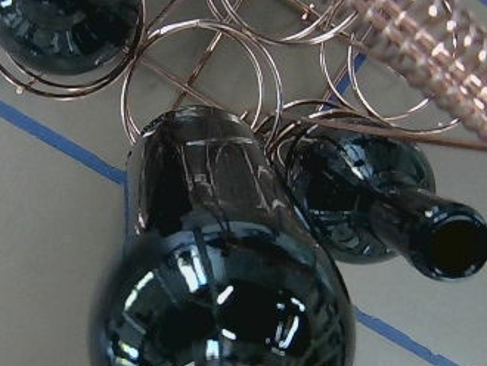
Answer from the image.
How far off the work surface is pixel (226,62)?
Pixel (226,62) is 0.0 centimeters above the work surface.
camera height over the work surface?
The lens's height over the work surface is 47.3 centimeters.
